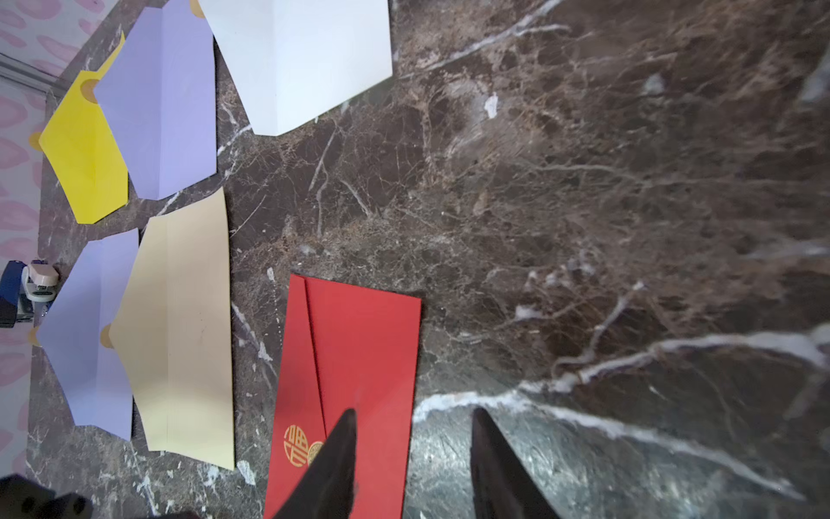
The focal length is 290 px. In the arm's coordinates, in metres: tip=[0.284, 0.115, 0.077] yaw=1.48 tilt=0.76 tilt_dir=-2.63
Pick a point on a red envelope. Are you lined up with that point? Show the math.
Red envelope: pixel (350, 339)
Where the gripper would land, going straight down: (471, 381)
Offset right in the picture ≈ -0.079 m
Offset up in the picture ≈ 0.016 m
Picture right, in the arm's axes = (cos(yaw), sin(yaw)) = (cos(1.48), sin(1.48)) = (0.091, 0.996)
Picture up, in the arm's axes = (-sin(yaw), cos(yaw)) = (-0.996, 0.091)
Move = offset right · picture right + offset up · picture up = -0.079 · (0.091, 0.996) + 0.016 · (-0.996, 0.091) = (-0.023, -0.077) m
Target = tip + move = (0.284, 0.115) + (-0.023, -0.077) = (0.261, 0.038) m
Length of the move = √((-0.023)² + (-0.077)²) = 0.080 m
Lined up (within 0.02 m)? 0.080 ≥ 0.02, so no
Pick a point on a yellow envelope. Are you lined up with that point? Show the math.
Yellow envelope: pixel (171, 325)
Where the gripper would land, going straight down: (471, 381)
Offset right in the picture ≈ -0.307 m
Offset up in the picture ≈ 0.015 m
Picture right, in the arm's axes = (cos(yaw), sin(yaw)) = (cos(1.48), sin(1.48)) = (0.091, 0.996)
Picture up, in the arm's axes = (-sin(yaw), cos(yaw)) = (-0.996, 0.091)
Move = offset right · picture right + offset up · picture up = -0.307 · (0.091, 0.996) + 0.015 · (-0.996, 0.091) = (-0.043, -0.304) m
Target = tip + move = (0.284, 0.115) + (-0.043, -0.304) = (0.241, -0.189) m
Length of the move = √((-0.043)² + (-0.304)²) = 0.307 m
Lined up (within 0.02 m)? 0.307 ≥ 0.02, so no
